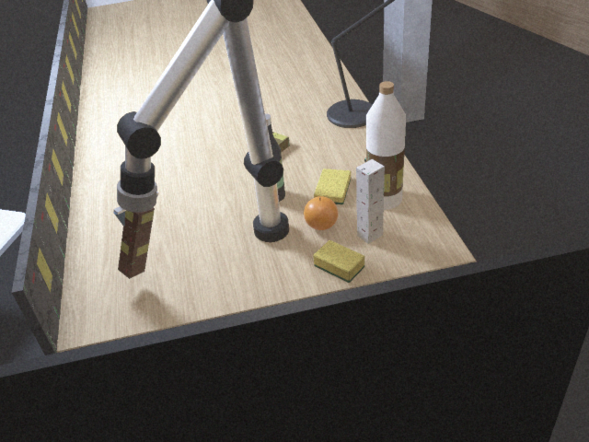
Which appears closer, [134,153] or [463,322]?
[463,322]

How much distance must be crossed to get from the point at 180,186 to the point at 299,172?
318mm

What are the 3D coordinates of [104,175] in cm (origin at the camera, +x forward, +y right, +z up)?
(171.4, -52.9, 12.7)

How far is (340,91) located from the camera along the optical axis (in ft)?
6.48

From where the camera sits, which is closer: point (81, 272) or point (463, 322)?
point (463, 322)

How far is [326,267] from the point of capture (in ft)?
4.43

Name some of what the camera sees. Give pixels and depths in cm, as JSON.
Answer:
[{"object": "box", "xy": [370, 200], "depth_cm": 134.1}, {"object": "sponge", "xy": [333, 185], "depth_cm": 155.8}]

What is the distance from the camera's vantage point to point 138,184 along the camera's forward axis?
3.858 ft

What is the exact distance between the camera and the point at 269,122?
4.704ft

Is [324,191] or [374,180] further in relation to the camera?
[324,191]

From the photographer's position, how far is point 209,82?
2095 mm

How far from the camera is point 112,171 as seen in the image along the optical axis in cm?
172.5

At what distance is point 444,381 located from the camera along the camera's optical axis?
1.00 metres

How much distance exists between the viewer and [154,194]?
1212mm

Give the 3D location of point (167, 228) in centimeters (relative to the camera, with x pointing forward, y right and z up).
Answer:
(151.5, -31.3, -1.9)

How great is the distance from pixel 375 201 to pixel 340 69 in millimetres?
531

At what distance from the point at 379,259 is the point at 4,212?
131.5 cm

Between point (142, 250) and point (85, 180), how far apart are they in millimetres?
506
